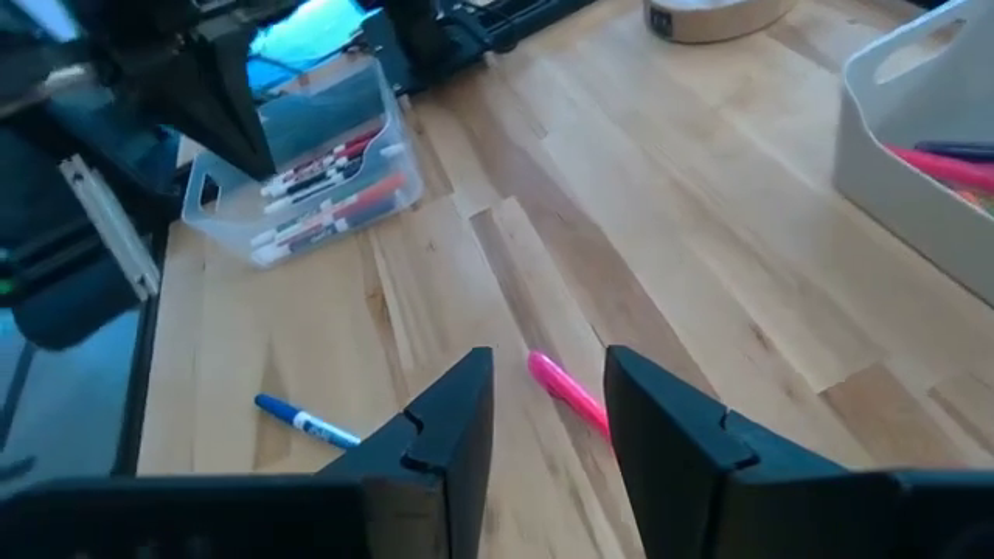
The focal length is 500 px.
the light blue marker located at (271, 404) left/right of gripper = left
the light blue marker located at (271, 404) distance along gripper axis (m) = 0.218
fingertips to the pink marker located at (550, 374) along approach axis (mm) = 179
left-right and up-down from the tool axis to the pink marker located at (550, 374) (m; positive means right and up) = 0.017, -0.111
